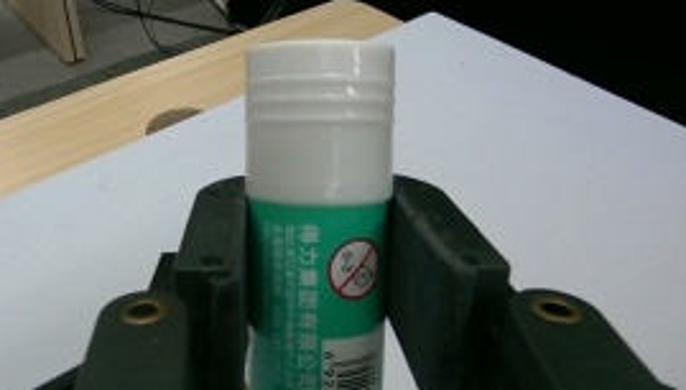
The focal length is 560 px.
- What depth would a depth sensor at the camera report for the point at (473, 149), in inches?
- ~13.9 in.
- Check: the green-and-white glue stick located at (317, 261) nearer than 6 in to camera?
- Yep.
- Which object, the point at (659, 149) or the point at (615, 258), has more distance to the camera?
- The point at (659, 149).
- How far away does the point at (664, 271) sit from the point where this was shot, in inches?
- ~11.7 in.
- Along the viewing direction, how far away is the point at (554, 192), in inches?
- ~13.1 in.
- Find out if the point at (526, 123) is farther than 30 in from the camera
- Nope.
